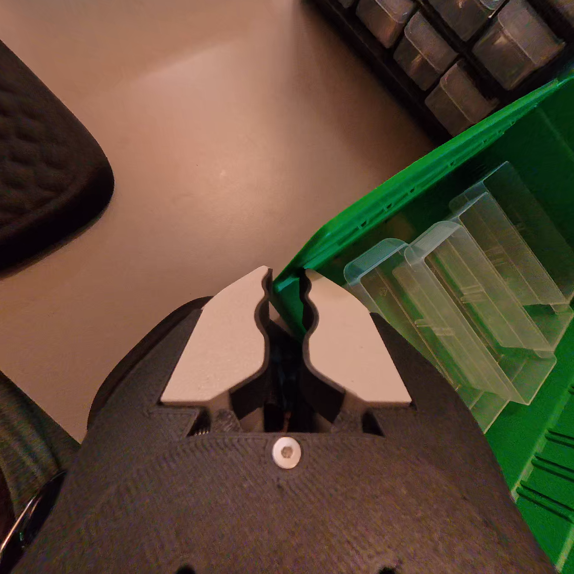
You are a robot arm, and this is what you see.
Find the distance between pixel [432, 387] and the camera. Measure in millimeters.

Pixel [432, 387] sits about 68 millimeters away.

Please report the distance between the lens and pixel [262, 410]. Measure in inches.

About 6 inches.

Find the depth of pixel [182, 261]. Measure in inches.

7 inches, roughly.

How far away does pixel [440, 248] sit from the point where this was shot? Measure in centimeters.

About 23 centimeters.

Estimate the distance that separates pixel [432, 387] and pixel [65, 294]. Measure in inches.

My estimate is 8 inches.

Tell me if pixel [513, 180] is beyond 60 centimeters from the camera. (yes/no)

no

